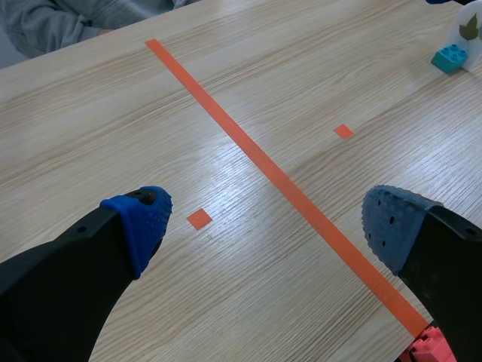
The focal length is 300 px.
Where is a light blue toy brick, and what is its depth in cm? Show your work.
Position in the image: (449, 58)
Edges: (442, 69), (458, 47)
Apparent span = √((458 - 442)² + (69 - 47)²) = 27 px
True span ≈ 3.9 cm
Distance from the camera = focal length × true span / apparent span = 300 × 3.9 / 27 = 43.3 cm
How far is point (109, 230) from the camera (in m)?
0.087
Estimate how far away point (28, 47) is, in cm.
65.4
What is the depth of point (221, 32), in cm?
50.5
